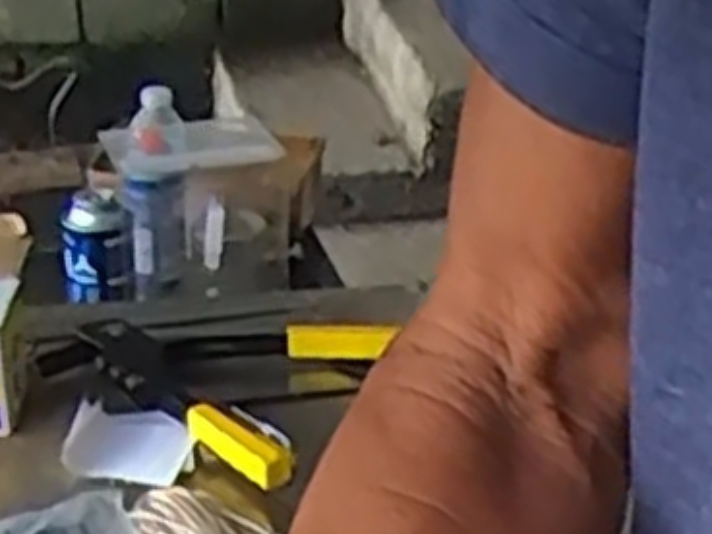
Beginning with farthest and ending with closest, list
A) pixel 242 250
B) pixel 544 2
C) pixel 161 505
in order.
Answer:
pixel 242 250, pixel 161 505, pixel 544 2

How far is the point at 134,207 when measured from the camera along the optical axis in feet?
4.49

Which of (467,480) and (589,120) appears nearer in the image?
(589,120)

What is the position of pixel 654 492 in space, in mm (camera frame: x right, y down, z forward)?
(78, 59, 359)

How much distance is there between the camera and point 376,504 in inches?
13.75

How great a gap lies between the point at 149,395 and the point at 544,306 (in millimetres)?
625

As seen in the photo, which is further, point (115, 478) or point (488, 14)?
point (115, 478)

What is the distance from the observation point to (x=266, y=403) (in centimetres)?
96.0

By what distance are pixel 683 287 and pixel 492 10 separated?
8.0 centimetres

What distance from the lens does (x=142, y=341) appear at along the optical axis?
100.0 cm

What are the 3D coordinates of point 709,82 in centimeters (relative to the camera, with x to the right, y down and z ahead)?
(7.0, -3.7, 27.9)

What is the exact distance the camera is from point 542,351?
0.37 metres

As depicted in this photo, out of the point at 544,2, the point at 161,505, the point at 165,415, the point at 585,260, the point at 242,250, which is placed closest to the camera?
the point at 544,2

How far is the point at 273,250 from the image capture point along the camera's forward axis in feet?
4.54

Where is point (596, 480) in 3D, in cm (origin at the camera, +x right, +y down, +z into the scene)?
(6.7, 5.9, 38.3)

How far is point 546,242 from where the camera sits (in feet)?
1.16

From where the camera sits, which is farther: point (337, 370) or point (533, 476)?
point (337, 370)

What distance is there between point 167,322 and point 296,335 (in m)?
0.12

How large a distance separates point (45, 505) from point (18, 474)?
59 mm

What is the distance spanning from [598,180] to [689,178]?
0.04 metres

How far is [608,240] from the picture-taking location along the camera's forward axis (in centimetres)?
34.7

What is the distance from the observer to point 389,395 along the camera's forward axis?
0.38 metres
